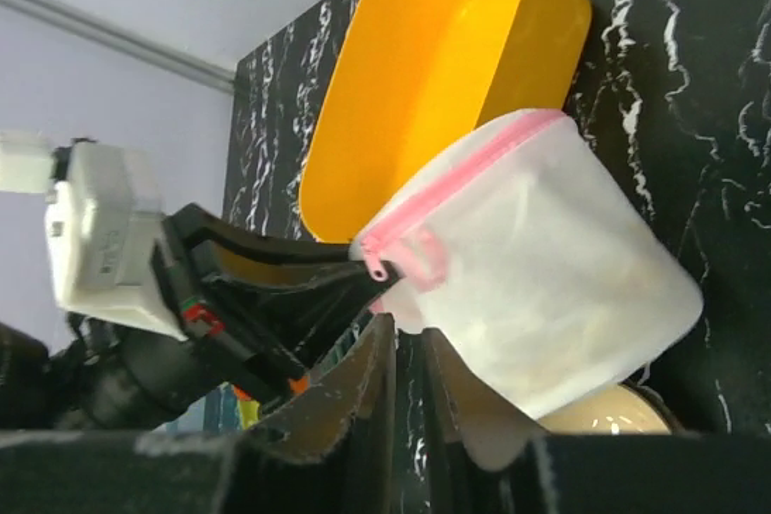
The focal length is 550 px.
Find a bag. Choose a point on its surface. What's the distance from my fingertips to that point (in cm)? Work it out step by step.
Where the fingertips would meet: at (402, 332), depth ≈ 14.9 cm
Bag: at (517, 244), depth ≈ 28.0 cm
Forward = object depth - fingertip depth = 28.0 - 14.9 = 13.1 cm
Right of the fingertips ≈ 5.7 cm
Down from the fingertips ≈ -2.8 cm
Straight-line distance = √(forward² + right² + down²) = √(13.1² + 5.7² + (-2.8)²) = 14.6 cm
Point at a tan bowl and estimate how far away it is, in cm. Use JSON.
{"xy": [615, 410], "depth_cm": 38.4}
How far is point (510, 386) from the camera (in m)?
0.305
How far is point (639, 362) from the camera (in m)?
0.290
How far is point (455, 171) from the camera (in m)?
0.274
